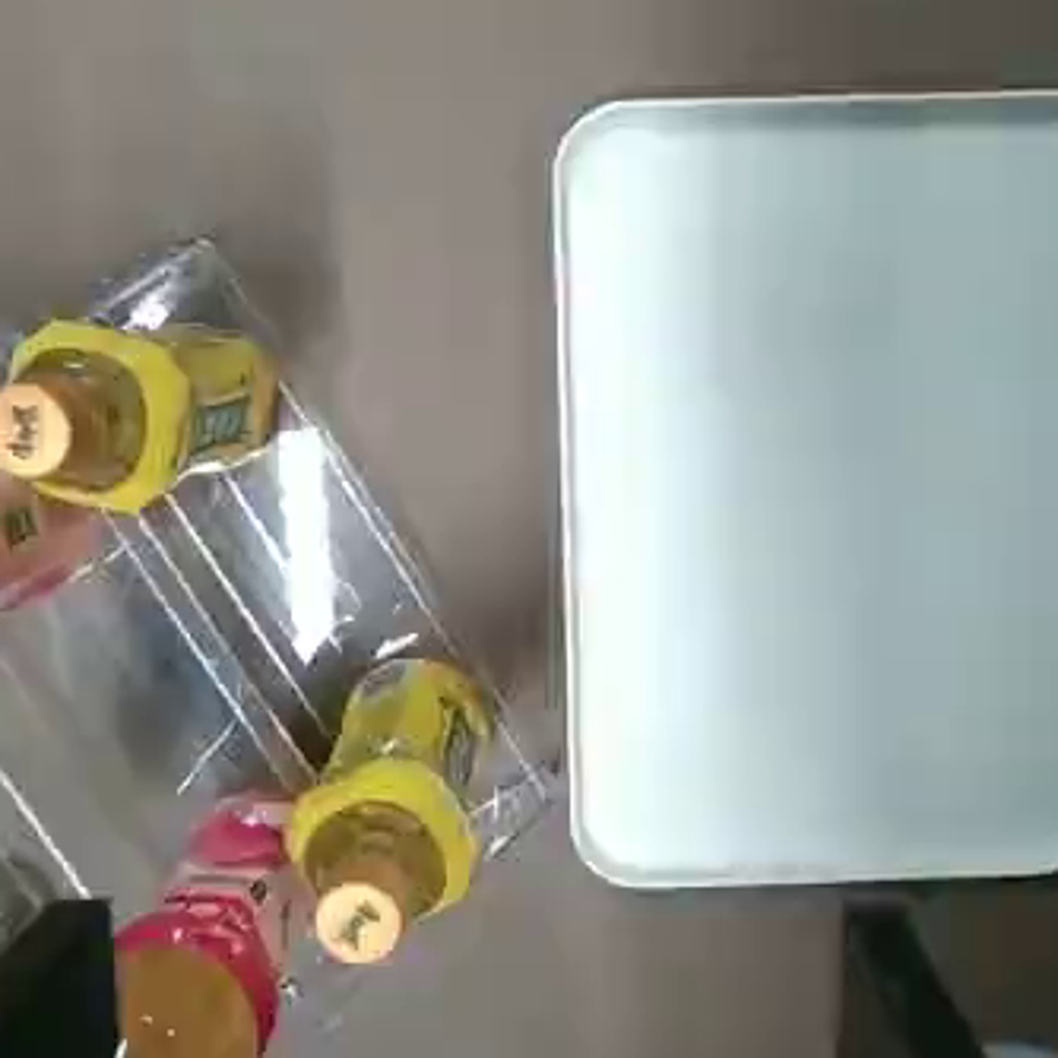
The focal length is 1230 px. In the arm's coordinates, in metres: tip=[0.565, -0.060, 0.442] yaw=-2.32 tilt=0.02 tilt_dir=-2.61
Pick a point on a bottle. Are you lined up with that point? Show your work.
Bottle: at (106, 413)
Where the gripper would land: (534, 508)
Gap right in the image ≈ -0.135 m
Gap up in the image ≈ 0.055 m
Image right, in the arm's axes = (cos(yaw), sin(yaw)) = (cos(-2.32), sin(-2.32)) = (-0.681, -0.732)
Image up, in the arm's axes = (-sin(yaw), cos(yaw)) = (0.732, -0.681)
Move = gap right × image right + gap up × image up = -0.135 × (-0.681, -0.732) + 0.055 × (0.732, -0.681) = (0.132, 0.061) m
Goal = tip + move = (0.565, -0.060) + (0.132, 0.061) = (0.697, 0.001) m
Distance to move = √(0.132² + 0.061²) = 0.145 m
Lined up (within 0.02 m)? 0.145 ≥ 0.02, so no
